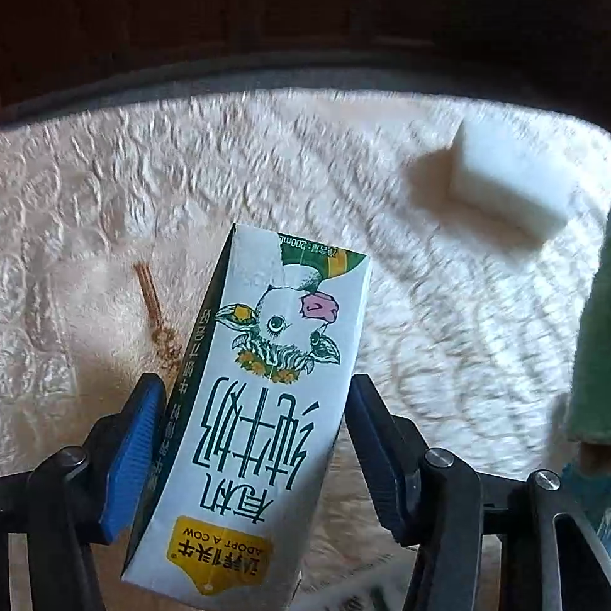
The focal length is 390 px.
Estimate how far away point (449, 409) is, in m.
0.167
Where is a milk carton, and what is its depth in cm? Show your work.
Position in the image: (260, 414)
Edges: (167, 400), (334, 446)
Size in pixels = √((334 - 167)² + (446 - 400)²) = 173 px
Real size ≈ 4.6 cm
Depth = focal length × real size / size in pixels = 390 × 4.6 / 173 = 10.4 cm
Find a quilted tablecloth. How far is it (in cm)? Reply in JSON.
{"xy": [8, 257], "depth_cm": 20.0}
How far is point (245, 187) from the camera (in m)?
0.223
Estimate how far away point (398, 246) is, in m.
0.207
